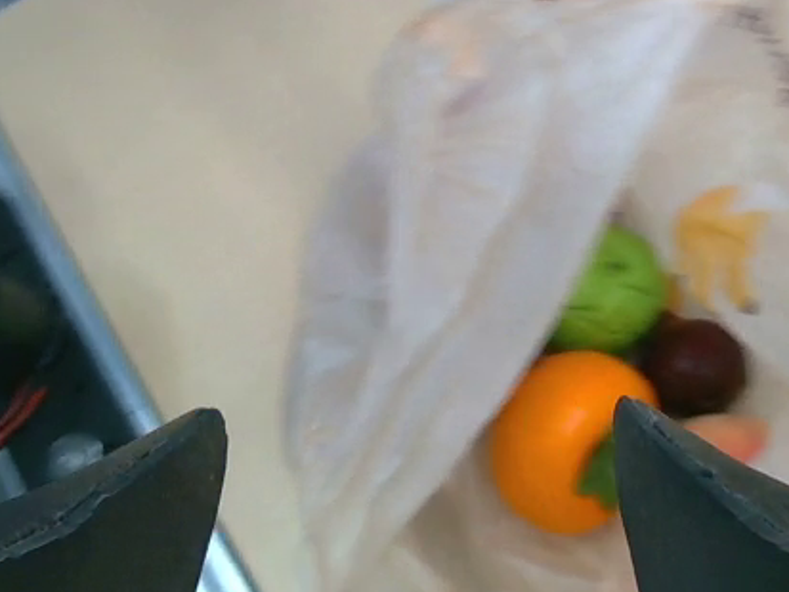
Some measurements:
Operator: Must the end effector translate rightward to align with the orange fruit seen at (564, 438)?
Robot: yes
Operator: If the gripper moves 8.3 cm in the direction it points, is it still short of the green fruit seen at (612, 295), or not?
Robot: yes
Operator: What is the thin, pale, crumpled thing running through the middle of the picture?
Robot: It looks like a thin whitish plastic bag or sheet.
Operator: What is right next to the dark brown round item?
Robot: A green round item and an orange round one are right next to it.
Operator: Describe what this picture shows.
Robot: A blurry view past two dark gripper fingers shows colourful fruit-like items partly covered by a pale, thin bag on a cream surface, with a metal-edged dark basin at the left.
Operator: Compared with the jaws, is the green fruit seen at (612, 295) on the left or the right?
Robot: right
